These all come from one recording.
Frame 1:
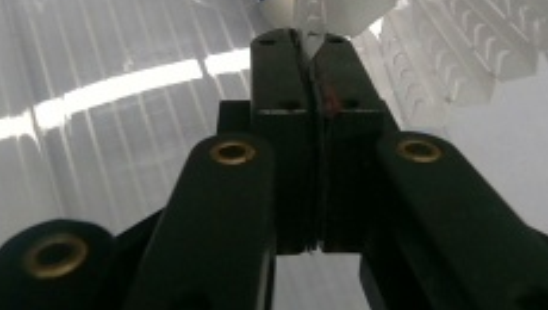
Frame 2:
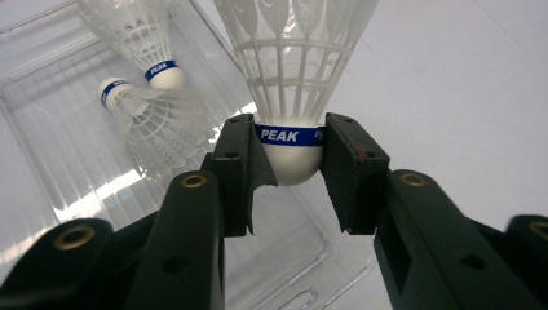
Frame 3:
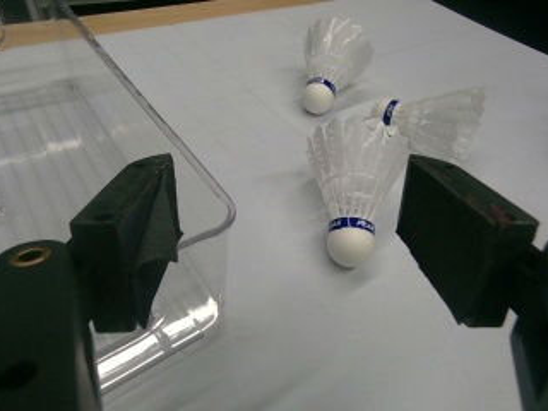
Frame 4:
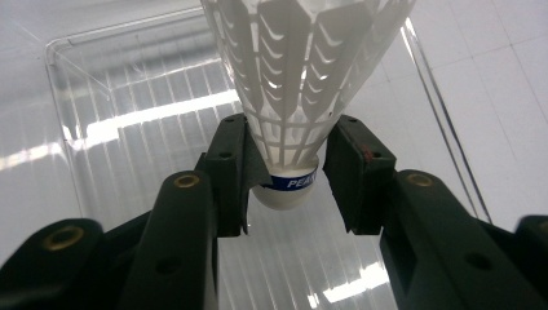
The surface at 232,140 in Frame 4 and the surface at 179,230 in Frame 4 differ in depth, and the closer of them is the surface at 179,230 in Frame 4.
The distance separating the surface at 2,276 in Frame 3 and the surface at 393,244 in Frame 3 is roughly 30.8 cm.
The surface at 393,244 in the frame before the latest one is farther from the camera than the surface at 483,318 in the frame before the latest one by 24.7 cm.
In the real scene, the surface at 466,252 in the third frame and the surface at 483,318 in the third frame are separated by 1.5 cm, point to point.
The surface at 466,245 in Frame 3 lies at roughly 8.5 cm from the camera.
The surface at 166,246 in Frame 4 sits 5.5 cm from the camera.
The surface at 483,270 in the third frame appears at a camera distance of 8.0 cm.
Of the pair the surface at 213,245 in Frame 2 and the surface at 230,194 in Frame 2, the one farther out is the surface at 230,194 in Frame 2.
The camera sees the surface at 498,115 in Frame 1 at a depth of 31.9 cm.
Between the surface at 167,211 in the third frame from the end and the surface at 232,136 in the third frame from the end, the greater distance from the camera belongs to the surface at 232,136 in the third frame from the end.
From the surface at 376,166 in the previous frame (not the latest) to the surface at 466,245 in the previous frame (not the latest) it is 22.5 cm.
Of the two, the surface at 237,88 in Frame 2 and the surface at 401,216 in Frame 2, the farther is the surface at 237,88 in Frame 2.
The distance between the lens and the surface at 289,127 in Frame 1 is 8.8 cm.
